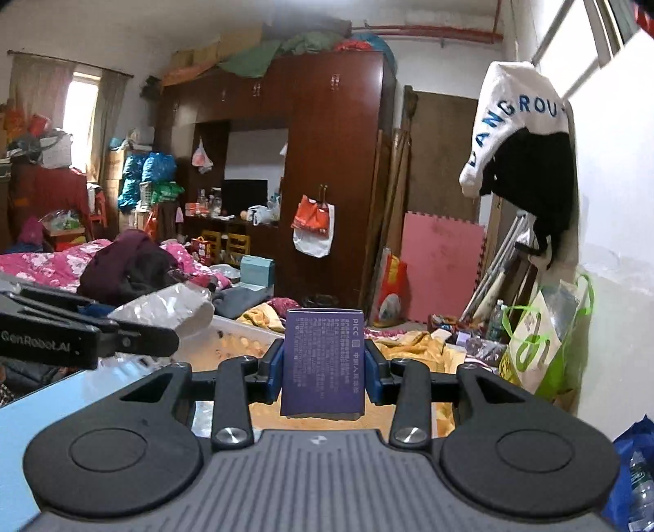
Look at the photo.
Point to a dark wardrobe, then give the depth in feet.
[328, 163], 7.5 feet
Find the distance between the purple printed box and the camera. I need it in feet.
about 0.4 feet
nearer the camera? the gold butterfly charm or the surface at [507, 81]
gold butterfly charm not visible
